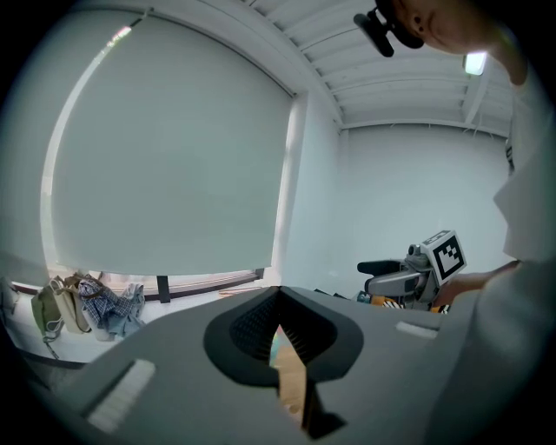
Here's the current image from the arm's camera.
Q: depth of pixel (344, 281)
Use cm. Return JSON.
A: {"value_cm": 168.0}
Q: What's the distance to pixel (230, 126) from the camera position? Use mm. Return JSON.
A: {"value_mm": 797}
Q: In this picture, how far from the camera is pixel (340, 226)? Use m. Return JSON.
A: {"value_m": 1.770}
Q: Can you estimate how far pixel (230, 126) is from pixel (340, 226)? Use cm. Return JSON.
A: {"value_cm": 175.5}
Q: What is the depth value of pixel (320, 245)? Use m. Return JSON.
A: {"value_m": 1.632}
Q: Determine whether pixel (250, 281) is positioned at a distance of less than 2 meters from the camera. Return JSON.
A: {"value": true}
